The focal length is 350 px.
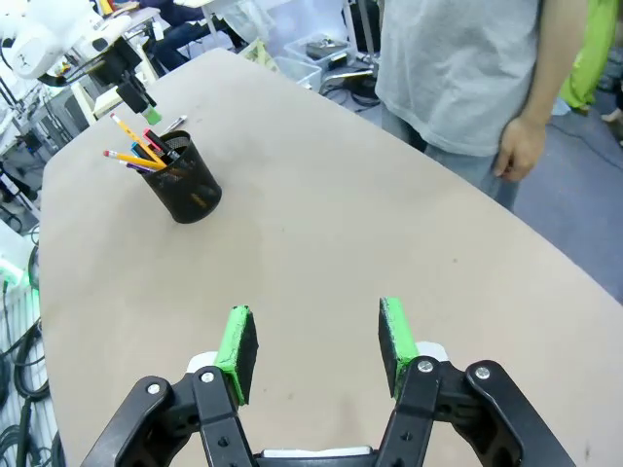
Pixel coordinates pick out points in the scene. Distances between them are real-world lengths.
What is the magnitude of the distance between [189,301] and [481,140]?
0.48m

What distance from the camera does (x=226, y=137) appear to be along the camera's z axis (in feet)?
1.83

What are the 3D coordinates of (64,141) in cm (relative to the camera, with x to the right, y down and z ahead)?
(-171.1, -69.0, 195.0)

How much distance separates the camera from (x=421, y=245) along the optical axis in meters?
0.36

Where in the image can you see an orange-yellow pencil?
(131,134)

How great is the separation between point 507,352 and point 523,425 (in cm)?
24.0

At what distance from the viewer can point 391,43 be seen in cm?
53.7

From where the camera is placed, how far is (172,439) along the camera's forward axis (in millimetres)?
94

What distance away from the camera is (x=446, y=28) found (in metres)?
0.41

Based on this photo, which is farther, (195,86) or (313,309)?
(195,86)

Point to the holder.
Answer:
(186, 179)

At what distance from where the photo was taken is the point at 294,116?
544 mm

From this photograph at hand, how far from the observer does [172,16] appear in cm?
209.8

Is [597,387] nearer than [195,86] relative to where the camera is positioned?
Yes

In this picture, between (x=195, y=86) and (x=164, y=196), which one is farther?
(x=195, y=86)

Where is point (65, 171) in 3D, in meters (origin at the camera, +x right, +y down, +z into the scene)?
(-0.576, -0.163, 0.673)

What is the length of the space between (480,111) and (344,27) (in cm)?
252.3

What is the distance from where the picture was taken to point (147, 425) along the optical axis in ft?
0.27

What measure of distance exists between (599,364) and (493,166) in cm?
40.6
